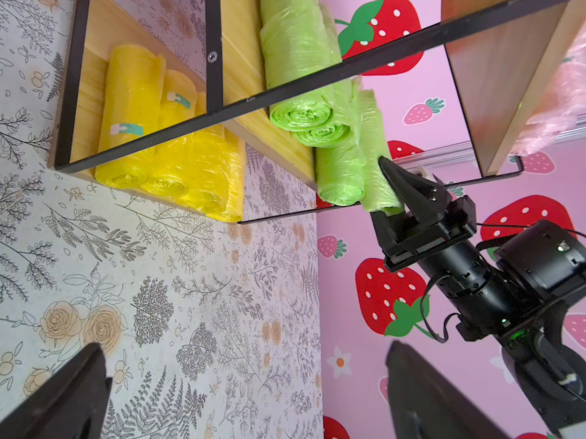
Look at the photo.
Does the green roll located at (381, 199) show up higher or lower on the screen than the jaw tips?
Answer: The green roll located at (381, 199) is higher in the photo.
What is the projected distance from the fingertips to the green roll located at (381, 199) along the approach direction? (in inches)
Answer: About 8 in, forward only.
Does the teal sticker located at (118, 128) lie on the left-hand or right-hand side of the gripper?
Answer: For the teal sticker located at (118, 128), it's left.
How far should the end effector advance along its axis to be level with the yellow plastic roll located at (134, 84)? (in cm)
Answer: Approx. 24 cm.
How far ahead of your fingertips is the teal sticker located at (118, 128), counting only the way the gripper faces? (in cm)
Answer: Roughly 20 cm.
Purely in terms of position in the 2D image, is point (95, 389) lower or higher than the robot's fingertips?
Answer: Point (95, 389) is lower in the 2D image.
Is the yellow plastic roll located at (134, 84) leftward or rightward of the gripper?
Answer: left
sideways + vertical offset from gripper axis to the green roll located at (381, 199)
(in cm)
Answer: Go 13 cm right and 8 cm down.
